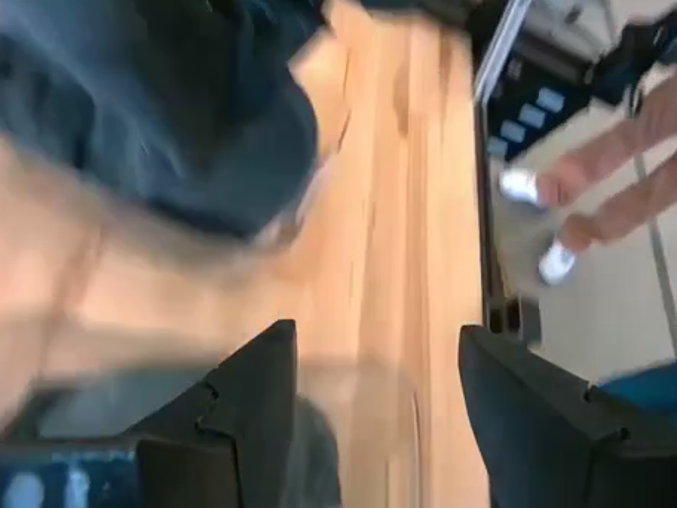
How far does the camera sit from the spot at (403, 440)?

The spot at (403, 440) has a depth from the camera of 43.3 cm.

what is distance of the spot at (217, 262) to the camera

The spot at (217, 262) has a depth from the camera of 43.3 cm.

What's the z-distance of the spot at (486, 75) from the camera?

The spot at (486, 75) is at a depth of 67.7 cm.

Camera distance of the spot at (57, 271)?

The distance between the lens and the spot at (57, 271) is 37.9 cm.

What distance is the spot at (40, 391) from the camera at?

In this image, the depth of the spot at (40, 391) is roughly 34.0 cm.

